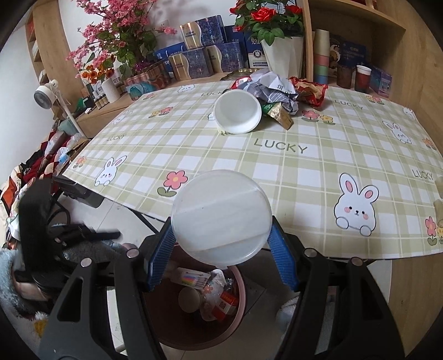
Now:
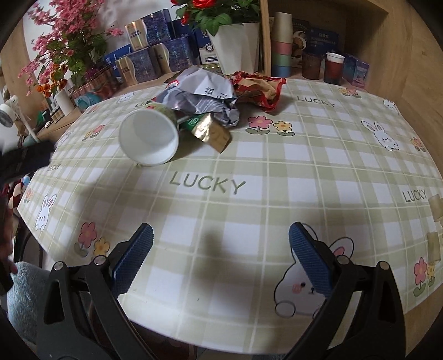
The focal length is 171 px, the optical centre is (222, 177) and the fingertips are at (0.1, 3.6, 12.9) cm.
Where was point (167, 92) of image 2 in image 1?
[247, 84]
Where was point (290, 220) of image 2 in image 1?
[337, 170]
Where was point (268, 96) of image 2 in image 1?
[316, 96]
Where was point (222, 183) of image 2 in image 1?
[292, 147]
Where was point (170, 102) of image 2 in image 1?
[250, 91]
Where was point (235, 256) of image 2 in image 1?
[307, 187]
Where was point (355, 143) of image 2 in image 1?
[377, 135]
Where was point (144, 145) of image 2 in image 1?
[227, 120]
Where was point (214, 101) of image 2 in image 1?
[282, 94]
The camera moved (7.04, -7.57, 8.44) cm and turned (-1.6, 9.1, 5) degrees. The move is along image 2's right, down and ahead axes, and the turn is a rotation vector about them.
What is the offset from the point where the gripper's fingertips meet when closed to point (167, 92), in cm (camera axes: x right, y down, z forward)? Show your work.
Same point in image 1: (247, 84)
Lens distortion: too large to triangulate
Depth ~ 23.8 cm
Right of the camera ~ -8.6 cm
Down from the camera ~ -13.6 cm
Offset = (right, down, depth) - fingertips = (-8.6, -13.6, 23.8) - (0.1, 3.6, 12.9) = (-8.7, -17.2, 10.9) cm
If I closed now, would that point be between the fingertips? no
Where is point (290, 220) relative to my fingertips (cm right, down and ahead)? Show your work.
Same point in image 1: (337, 170)
Lens distortion: too large to triangulate
Depth ~ 16.2 cm
Right of the camera ~ 7.0 cm
Down from the camera ~ 4.4 cm
Offset = (right, down, depth) - fingertips = (7.0, 4.4, 16.2) - (0.1, 3.6, 12.9) = (6.9, 0.8, 3.3) cm
If I closed now, would that point be between the fingertips? no
